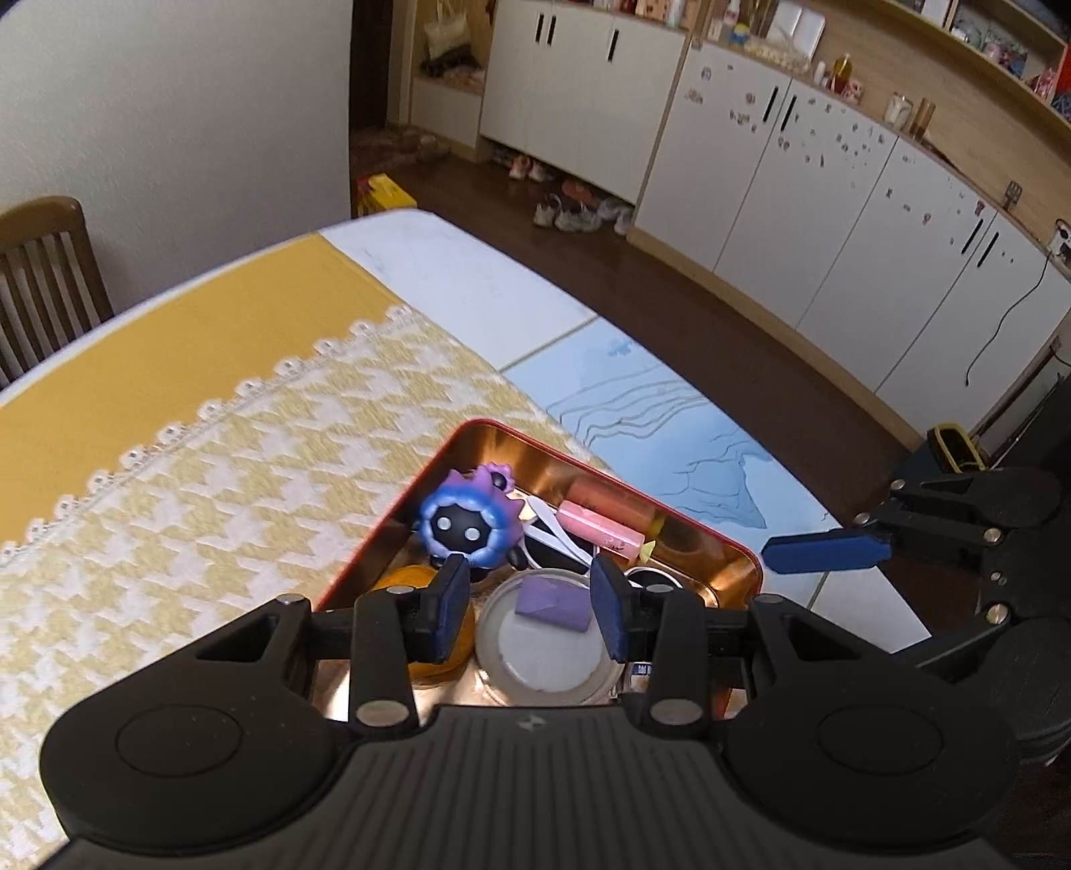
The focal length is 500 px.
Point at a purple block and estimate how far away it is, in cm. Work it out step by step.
Position in the image: (552, 603)
Endpoints: (550, 625), (561, 580)
Apparent span = √((561 - 550)² + (625 - 580)²) = 46 px
Actual span ≈ 2.3 cm
Depth = focal length · actual span / apparent span = 500 · 2.3 / 46 = 25.0 cm
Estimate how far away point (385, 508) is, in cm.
29.6
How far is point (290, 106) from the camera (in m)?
0.849
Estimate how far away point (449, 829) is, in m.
0.041
